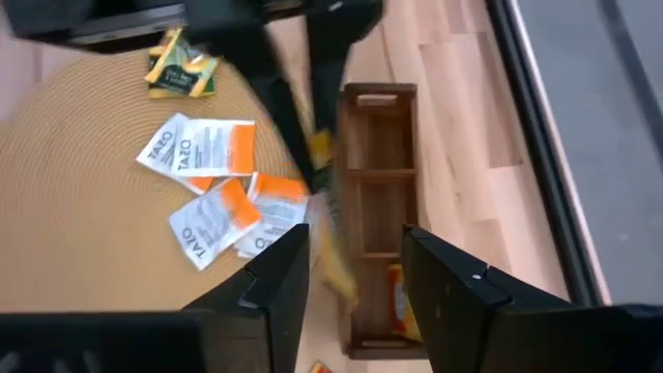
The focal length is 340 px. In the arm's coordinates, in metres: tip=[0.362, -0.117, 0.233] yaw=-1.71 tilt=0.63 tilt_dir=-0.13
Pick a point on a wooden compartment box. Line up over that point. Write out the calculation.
Wooden compartment box: pixel (378, 110)
Spot straight below the gripper: (340, 268)
Error right in the image ≈ 0.041 m
Error up in the image ≈ 0.162 m
Image right, in the arm's axes = (cos(yaw), sin(yaw)) = (cos(-1.71), sin(-1.71)) = (-0.139, -0.990)
Image up, in the arm's axes = (-sin(yaw), cos(yaw)) = (0.990, -0.139)
Move = error right * image right + error up * image up = 0.041 * (-0.139, -0.990) + 0.162 * (0.990, -0.139) = (0.155, -0.063) m
Target = tip + move = (0.362, -0.117) + (0.155, -0.063) = (0.517, -0.180) m
Length of the move = sqrt(0.155^2 + (-0.063)^2) = 0.167 m
Already lined up (within 0.02 m)? 0.167 >= 0.02, so no
